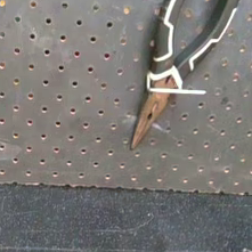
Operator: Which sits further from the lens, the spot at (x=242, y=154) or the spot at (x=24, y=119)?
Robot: spot at (x=242, y=154)
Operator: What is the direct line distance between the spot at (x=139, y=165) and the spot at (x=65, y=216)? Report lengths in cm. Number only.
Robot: 9.0
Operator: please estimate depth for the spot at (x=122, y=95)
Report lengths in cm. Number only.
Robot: 34.3
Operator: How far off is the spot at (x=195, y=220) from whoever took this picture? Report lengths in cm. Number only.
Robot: 35.6
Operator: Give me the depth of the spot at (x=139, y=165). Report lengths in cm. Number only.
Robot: 37.2
